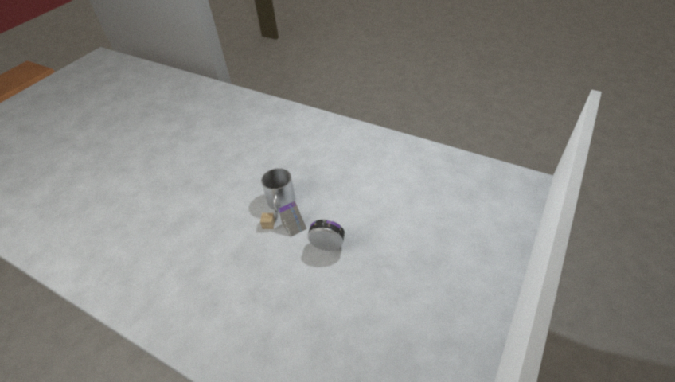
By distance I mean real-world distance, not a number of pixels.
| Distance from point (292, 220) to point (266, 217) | 6.8 cm |
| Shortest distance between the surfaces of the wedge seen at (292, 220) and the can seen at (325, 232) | 4.4 cm |
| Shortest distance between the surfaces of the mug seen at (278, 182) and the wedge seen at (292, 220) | 1.1 cm |
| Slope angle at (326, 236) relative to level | 90 degrees |
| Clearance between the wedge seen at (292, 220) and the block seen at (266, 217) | 1.9 cm |
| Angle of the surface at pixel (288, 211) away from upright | 40 degrees |
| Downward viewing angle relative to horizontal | 47 degrees |
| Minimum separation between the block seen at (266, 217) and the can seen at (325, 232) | 10.7 cm |
